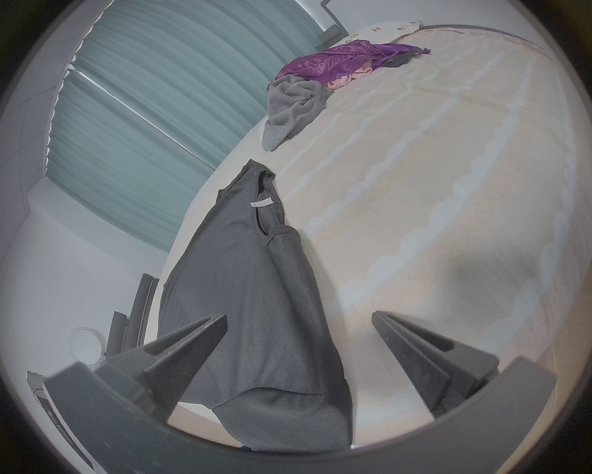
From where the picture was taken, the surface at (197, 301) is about 247mm away.
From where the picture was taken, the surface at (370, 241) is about 114mm away.
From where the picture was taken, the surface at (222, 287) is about 212mm away.
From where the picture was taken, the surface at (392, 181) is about 122mm away.
